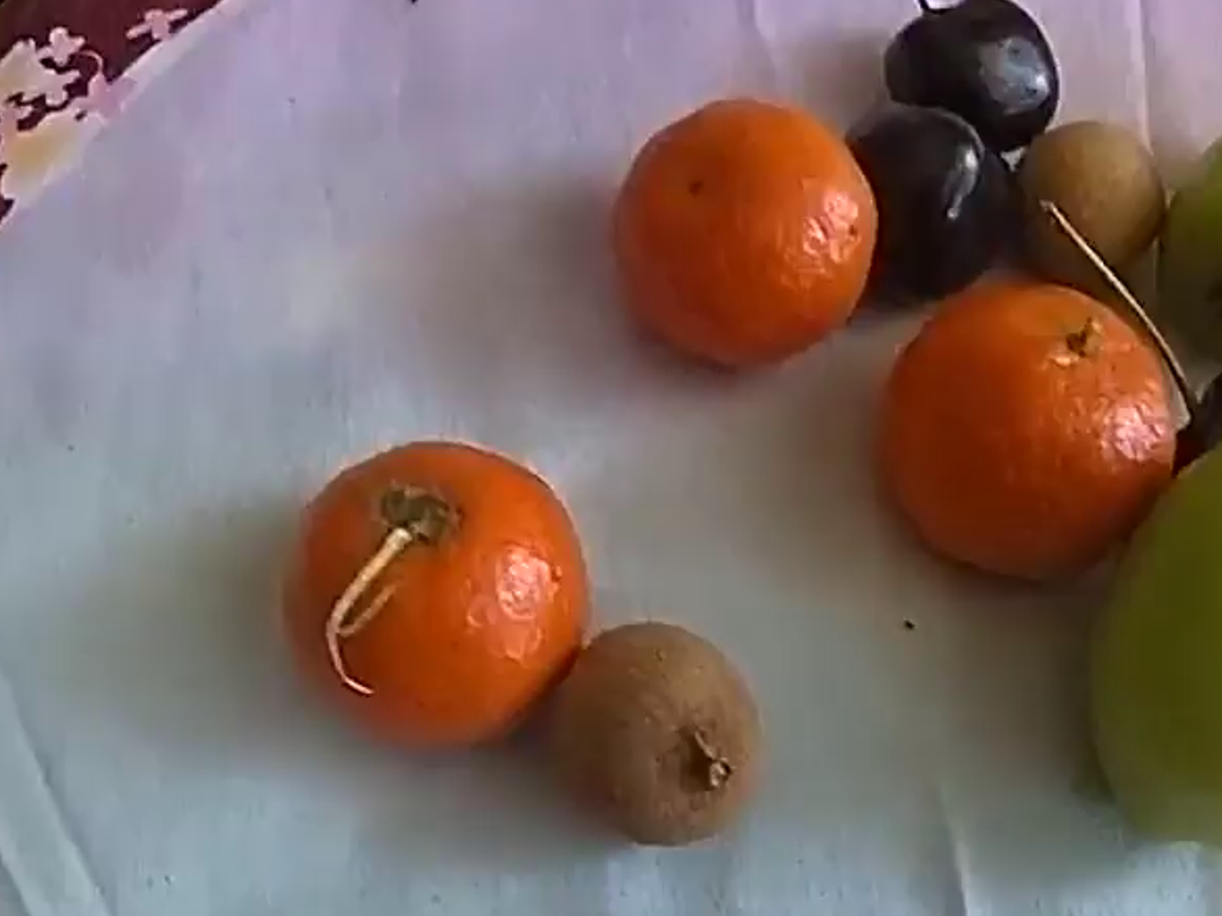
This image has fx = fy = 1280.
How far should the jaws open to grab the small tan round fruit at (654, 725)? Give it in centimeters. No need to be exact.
around 3 cm
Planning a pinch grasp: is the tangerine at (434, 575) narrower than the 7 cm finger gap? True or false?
true
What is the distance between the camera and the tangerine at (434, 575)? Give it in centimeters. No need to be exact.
around 14 cm
